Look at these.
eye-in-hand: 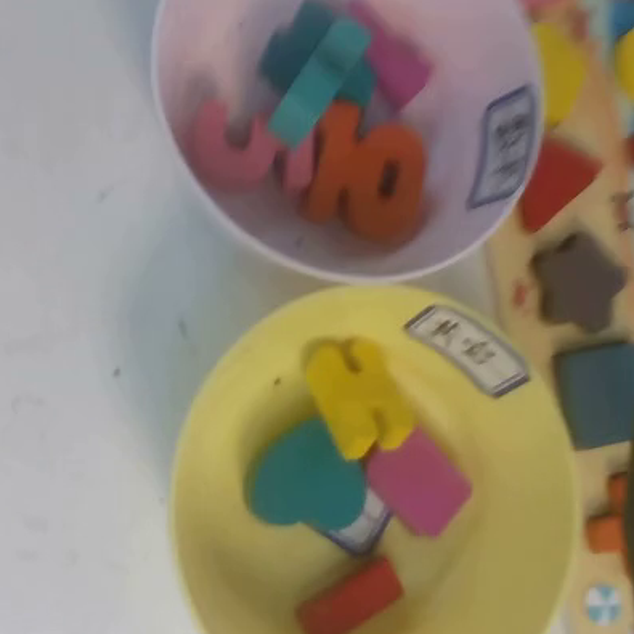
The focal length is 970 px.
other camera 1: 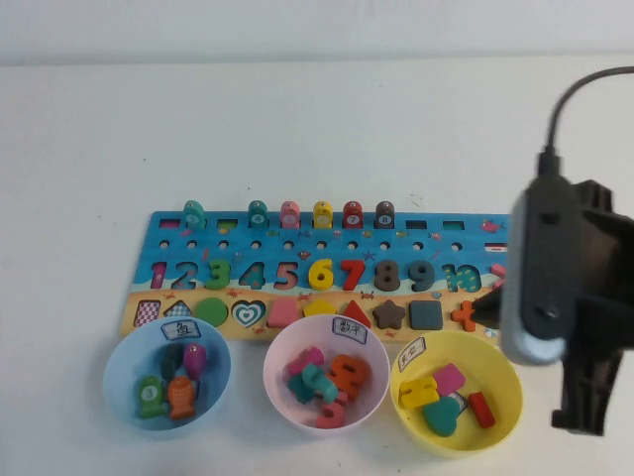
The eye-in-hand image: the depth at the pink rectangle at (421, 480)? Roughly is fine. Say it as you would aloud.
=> Three hundred nine millimetres.
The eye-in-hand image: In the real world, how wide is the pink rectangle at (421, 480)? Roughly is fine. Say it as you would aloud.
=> Twenty-nine millimetres.
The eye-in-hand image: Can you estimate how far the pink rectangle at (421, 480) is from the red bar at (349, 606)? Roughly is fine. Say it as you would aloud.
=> Forty-four millimetres.
